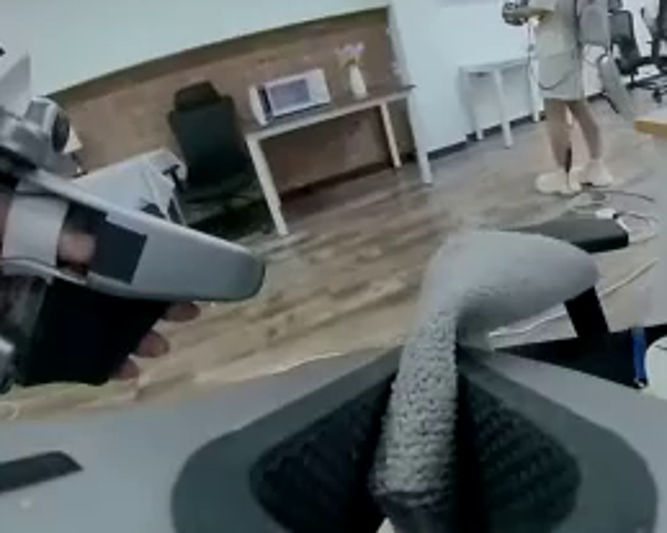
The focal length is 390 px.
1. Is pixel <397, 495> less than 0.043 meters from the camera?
nope
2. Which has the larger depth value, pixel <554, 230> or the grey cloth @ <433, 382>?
pixel <554, 230>
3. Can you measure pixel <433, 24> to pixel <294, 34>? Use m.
1.18 meters
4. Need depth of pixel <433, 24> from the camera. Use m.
2.73 meters
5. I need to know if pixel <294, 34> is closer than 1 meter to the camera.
nope
